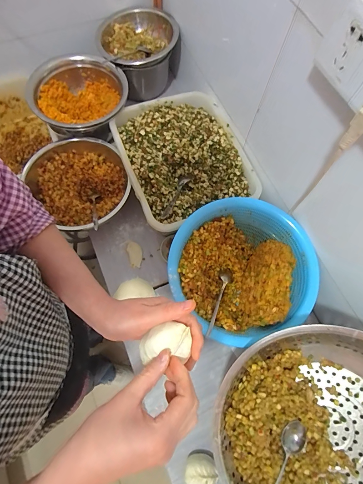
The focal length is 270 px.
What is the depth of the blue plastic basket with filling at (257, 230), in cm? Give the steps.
Endpoints: (167, 272), (320, 272)
Physical size ≈ 35.5 cm
Size in the image = 320 − 167 = 153 px
Distance from the camera = focal length × physical size / size in the image = 270 × 35.5 / 153 = 62.6 cm
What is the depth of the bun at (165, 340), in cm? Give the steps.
Endpoints: (139, 343), (191, 343)
Physical size ≈ 6.1 cm
Size in the image = 191 − 139 = 52 px
Distance from the camera = focal length × physical size / size in the image = 270 × 6.1 / 52 = 31.7 cm
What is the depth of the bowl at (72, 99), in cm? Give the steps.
Endpoints: (25, 97), (127, 97)
Physical size ≈ 29.8 cm
Size in the image = 127 − 25 = 102 px
Distance from the camera = focal length × physical size / size in the image = 270 × 29.8 / 102 = 78.9 cm
